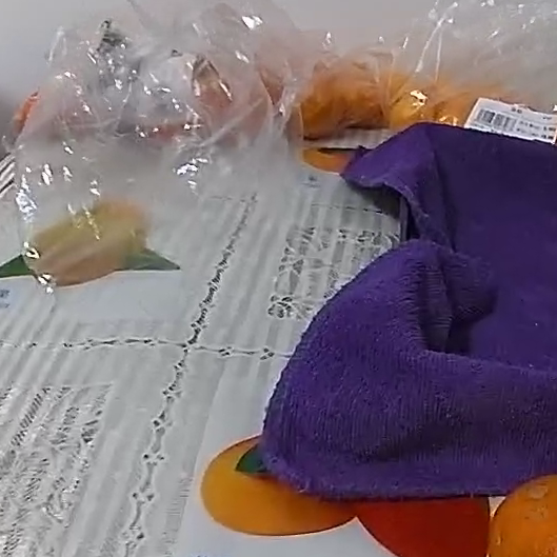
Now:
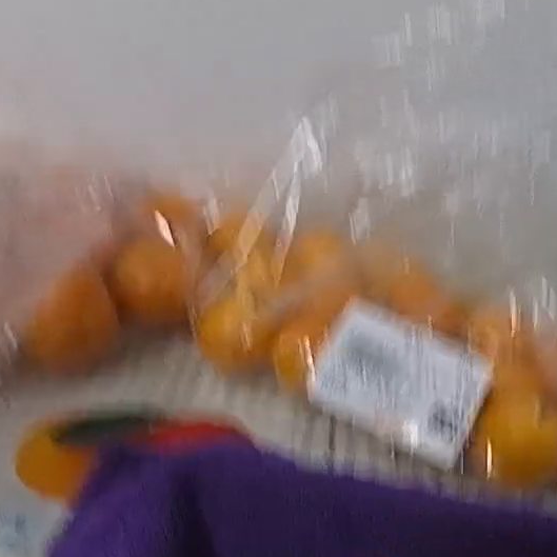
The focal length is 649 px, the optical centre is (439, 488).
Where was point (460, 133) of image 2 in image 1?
[525, 15]
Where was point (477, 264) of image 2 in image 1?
[545, 80]
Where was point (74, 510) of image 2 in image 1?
[345, 173]
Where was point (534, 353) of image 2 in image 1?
out of view
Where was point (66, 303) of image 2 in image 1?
[320, 92]
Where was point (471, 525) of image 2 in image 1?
out of view
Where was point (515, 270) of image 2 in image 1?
out of view
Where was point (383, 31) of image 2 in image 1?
out of view
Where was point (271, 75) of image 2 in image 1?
out of view
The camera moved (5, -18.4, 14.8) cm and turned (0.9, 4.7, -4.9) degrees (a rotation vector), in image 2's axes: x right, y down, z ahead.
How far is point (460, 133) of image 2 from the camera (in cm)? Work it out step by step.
In image 1: (525, 15)
Lens distortion: too large to triangulate
Depth ≈ 22.8 cm
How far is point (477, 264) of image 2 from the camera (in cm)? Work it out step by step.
In image 1: (545, 80)
Lens distortion: too large to triangulate
Depth ≈ 24.3 cm
